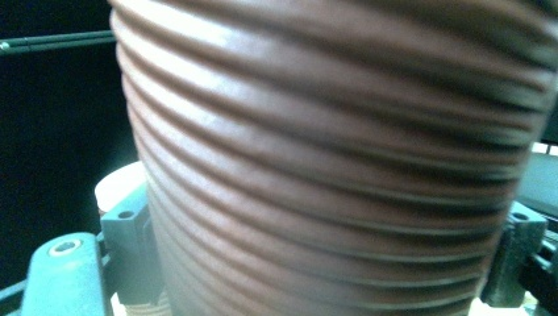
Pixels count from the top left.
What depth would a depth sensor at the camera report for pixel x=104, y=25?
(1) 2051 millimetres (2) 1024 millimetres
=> (2) 1024 millimetres
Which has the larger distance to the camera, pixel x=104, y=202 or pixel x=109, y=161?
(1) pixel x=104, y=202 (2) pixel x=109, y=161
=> (2) pixel x=109, y=161
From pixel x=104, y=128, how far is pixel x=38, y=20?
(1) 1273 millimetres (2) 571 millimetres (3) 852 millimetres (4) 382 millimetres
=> (4) 382 millimetres
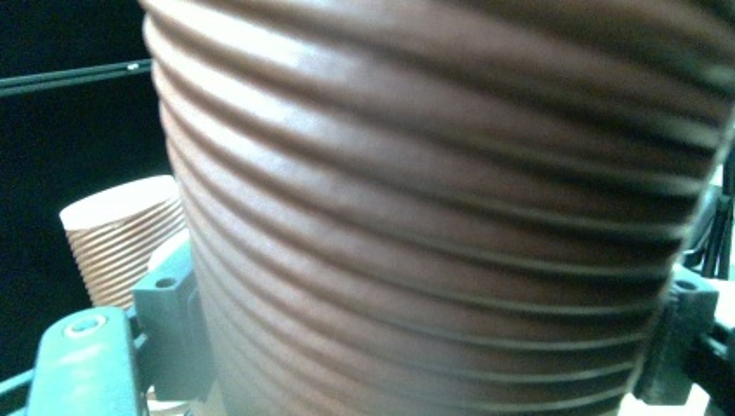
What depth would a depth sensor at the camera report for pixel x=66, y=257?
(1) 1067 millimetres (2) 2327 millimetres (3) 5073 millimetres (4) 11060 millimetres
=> (1) 1067 millimetres
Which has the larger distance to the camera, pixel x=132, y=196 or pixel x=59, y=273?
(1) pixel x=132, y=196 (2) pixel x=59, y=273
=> (2) pixel x=59, y=273
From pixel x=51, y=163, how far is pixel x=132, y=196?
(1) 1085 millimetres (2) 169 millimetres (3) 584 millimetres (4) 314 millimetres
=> (1) 1085 millimetres
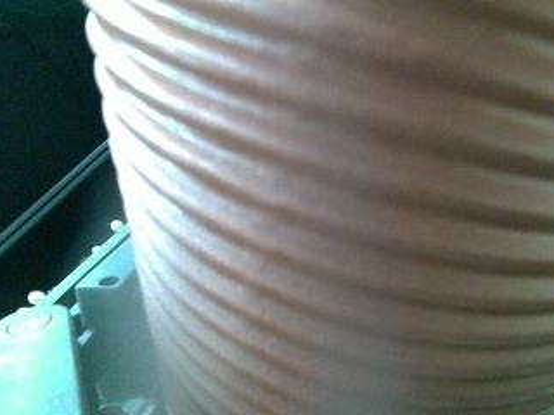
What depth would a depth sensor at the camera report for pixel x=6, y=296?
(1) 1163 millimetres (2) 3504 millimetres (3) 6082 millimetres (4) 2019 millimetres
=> (1) 1163 millimetres
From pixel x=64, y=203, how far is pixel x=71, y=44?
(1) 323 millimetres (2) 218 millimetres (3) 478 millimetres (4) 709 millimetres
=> (3) 478 millimetres
